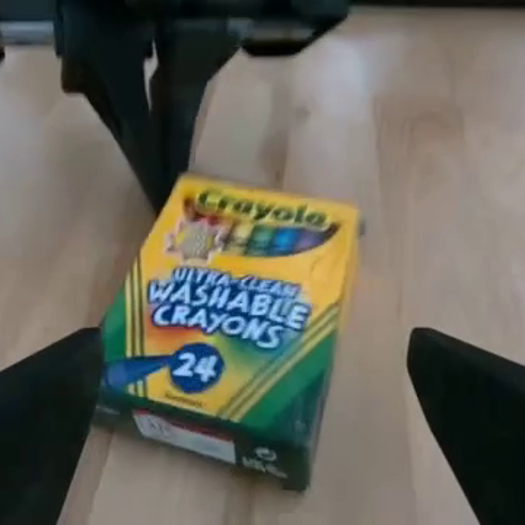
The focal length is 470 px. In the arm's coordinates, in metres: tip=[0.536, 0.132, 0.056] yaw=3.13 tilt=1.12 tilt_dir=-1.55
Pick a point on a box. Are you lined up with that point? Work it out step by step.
Box: pixel (231, 328)
Going straight down, the gripper lands at: (255, 401)
Gap right in the picture ≈ -0.006 m
Gap up in the picture ≈ 0.024 m
Picture right, in the arm's axes = (cos(yaw), sin(yaw)) = (cos(3.13), sin(3.13)) = (-1.000, 0.012)
Picture up, in the arm's axes = (-sin(yaw), cos(yaw)) = (-0.012, -1.000)
Move = gap right × picture right + gap up × picture up = -0.006 × (-1.000, 0.012) + 0.024 × (-0.012, -1.000) = (0.006, -0.024) m
Goal = tip + move = (0.536, 0.132) + (0.006, -0.024) = (0.542, 0.108) m
Distance to move = √(0.006² + (-0.024)²) = 0.025 m
Lined up (within 0.02 m)? 0.025 ≥ 0.02, so no
